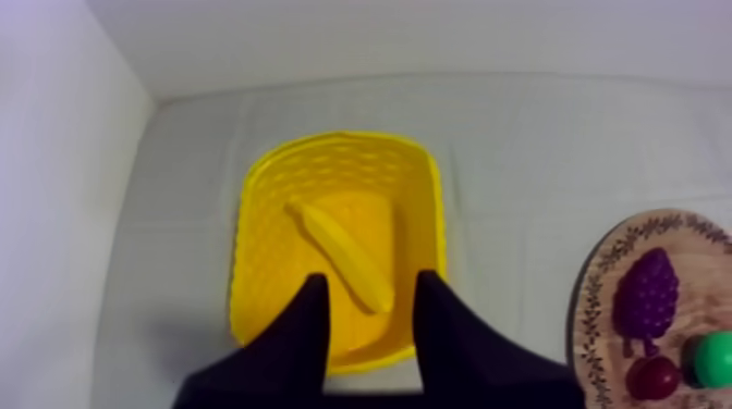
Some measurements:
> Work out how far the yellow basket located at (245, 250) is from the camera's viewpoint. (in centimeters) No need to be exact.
39 cm
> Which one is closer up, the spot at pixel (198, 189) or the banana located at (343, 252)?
the banana located at (343, 252)
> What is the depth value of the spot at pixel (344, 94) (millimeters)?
587 mm
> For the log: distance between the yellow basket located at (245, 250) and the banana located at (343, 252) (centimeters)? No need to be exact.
12 cm
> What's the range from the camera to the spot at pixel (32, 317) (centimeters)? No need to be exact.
37 cm
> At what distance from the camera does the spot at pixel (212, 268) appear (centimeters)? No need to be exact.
49 cm
